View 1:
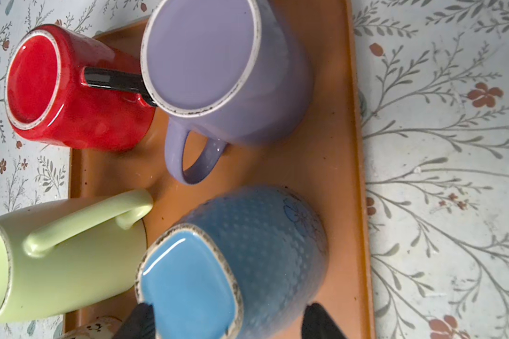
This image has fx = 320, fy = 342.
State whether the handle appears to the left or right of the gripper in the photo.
Left
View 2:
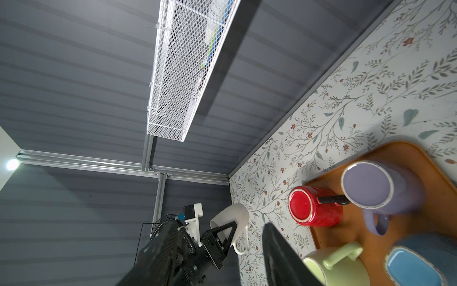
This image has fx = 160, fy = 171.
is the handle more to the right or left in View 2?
Right
